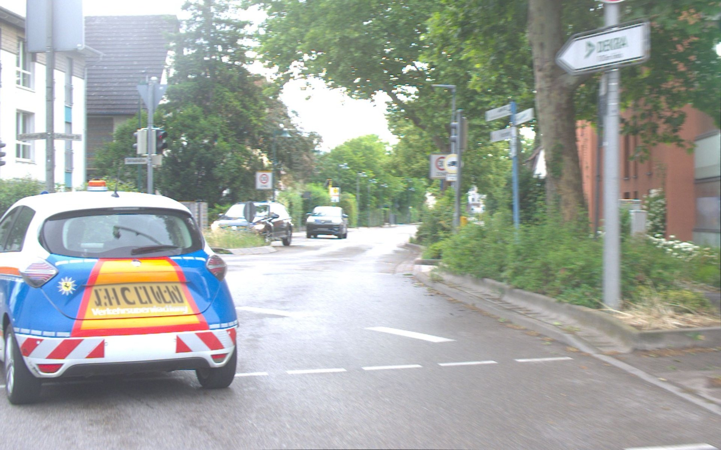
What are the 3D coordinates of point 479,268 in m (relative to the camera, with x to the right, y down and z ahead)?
(1.74, 0.69, 18.46)

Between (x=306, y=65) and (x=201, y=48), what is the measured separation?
2090cm

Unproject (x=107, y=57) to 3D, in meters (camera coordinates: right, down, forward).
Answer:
(-13.33, -8.62, 68.37)

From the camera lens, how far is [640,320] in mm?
12393

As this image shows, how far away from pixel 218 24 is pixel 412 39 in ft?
78.6

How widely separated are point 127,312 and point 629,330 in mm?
5026

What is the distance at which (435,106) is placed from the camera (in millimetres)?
49300

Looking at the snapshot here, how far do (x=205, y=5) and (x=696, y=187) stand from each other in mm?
32090

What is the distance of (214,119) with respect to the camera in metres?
62.2

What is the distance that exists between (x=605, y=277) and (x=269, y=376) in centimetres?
472

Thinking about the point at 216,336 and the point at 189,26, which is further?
the point at 189,26

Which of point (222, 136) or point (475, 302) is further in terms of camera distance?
point (222, 136)

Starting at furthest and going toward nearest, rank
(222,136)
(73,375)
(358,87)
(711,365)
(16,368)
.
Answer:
(222,136) > (358,87) > (711,365) > (16,368) > (73,375)

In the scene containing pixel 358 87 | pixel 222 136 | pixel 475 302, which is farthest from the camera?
pixel 222 136

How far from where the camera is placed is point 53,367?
8664mm

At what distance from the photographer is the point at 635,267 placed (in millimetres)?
13487

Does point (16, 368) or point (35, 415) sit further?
point (16, 368)

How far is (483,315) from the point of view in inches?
601

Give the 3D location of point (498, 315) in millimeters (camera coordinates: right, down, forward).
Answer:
(1649, 1121, 15158)

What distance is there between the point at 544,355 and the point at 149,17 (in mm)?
61730

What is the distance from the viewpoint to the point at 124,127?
6622 centimetres

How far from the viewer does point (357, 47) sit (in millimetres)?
41914

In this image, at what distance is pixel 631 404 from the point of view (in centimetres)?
908
